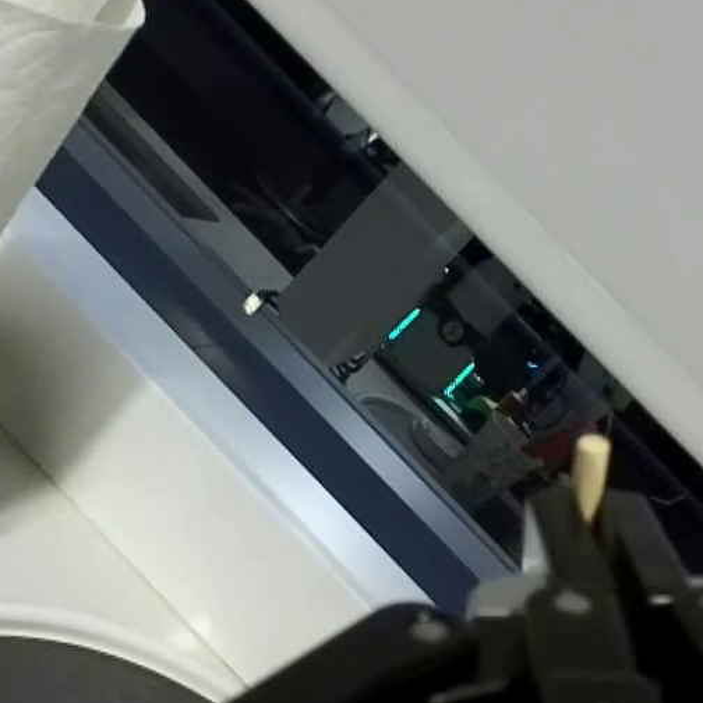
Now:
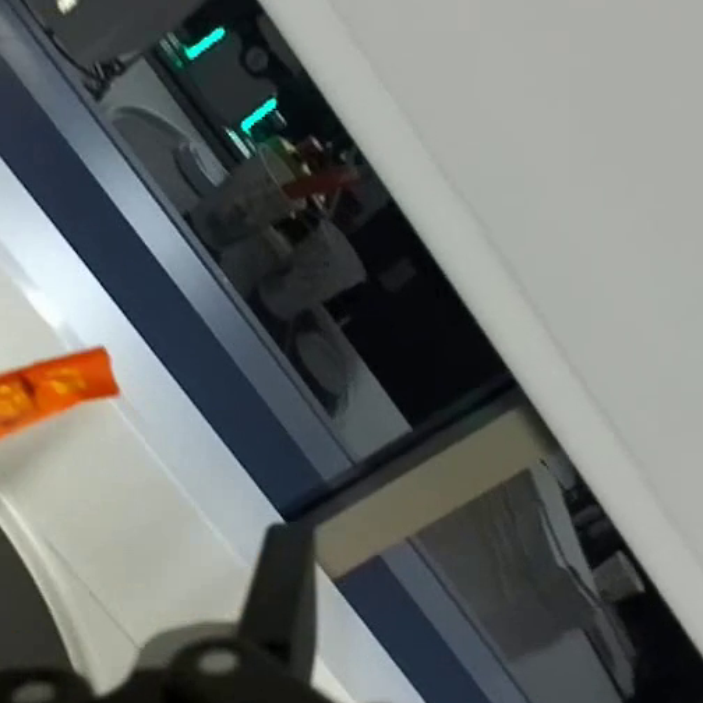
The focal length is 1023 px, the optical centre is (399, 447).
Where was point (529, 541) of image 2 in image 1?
out of view
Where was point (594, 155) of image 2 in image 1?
out of view
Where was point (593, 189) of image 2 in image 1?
out of view
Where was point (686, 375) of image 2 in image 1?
out of view
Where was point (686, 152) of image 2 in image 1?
out of view
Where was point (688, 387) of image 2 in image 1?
out of view
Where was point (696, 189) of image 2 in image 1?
out of view
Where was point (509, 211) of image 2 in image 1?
out of view
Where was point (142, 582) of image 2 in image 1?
out of view
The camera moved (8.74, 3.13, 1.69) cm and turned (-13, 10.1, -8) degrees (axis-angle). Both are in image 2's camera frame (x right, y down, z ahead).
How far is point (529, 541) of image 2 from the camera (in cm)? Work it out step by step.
Match in image 1: out of view, so can't triangulate
Estimated depth ≈ 131.2 cm
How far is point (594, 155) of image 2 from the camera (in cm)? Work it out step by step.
Match in image 1: out of view, so can't triangulate
Estimated depth ≈ 66.9 cm
